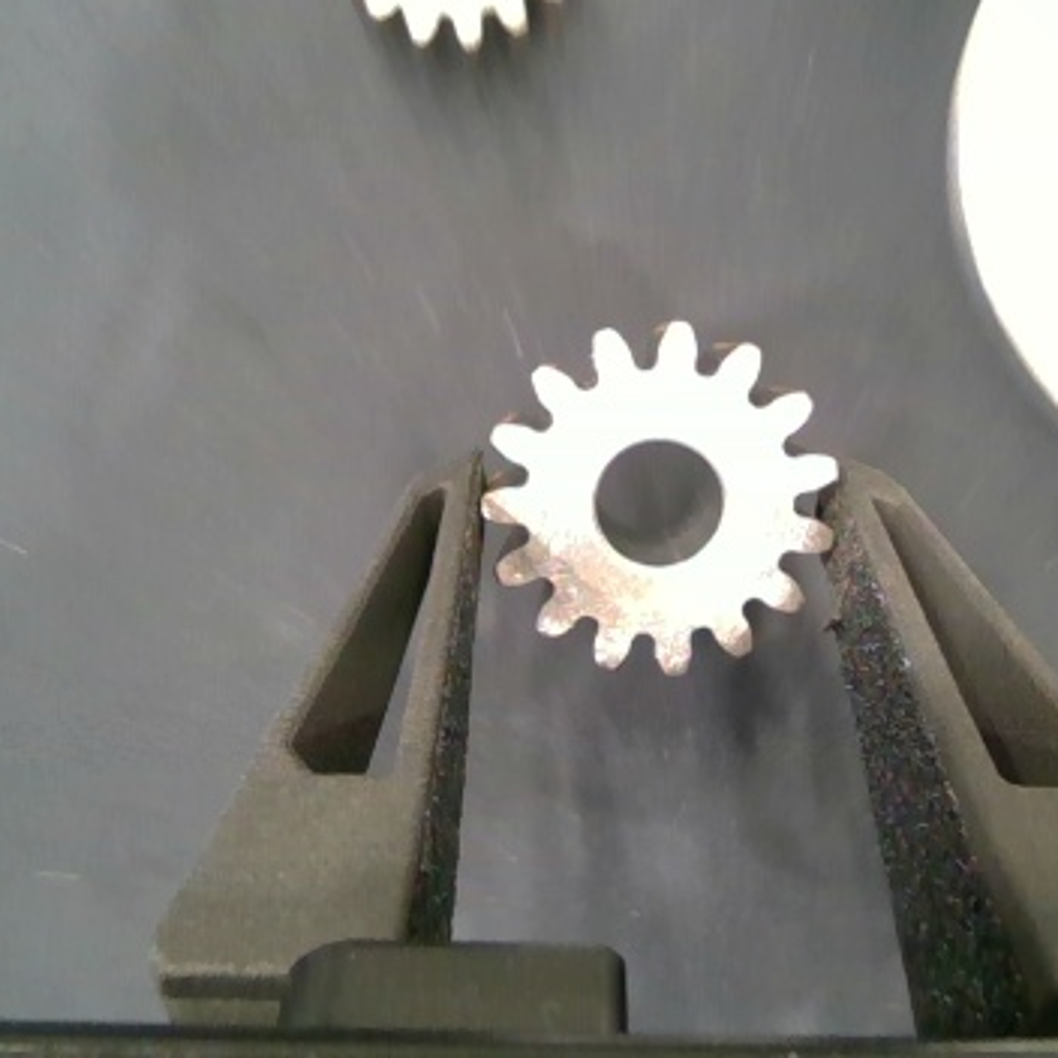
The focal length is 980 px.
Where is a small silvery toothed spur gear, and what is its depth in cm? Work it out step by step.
Position in the image: (677, 407)
Edges: (647, 633), (678, 321)
Apparent span = sqrt((678 - 647)^2 + (633 - 321)^2) = 314 px
True span: about 3.7 cm
Depth = focal length * true span / apparent span = 980 * 3.7 / 314 = 11.5 cm
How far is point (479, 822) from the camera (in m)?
0.180
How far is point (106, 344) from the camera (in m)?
0.171
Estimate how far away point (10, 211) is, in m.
0.169
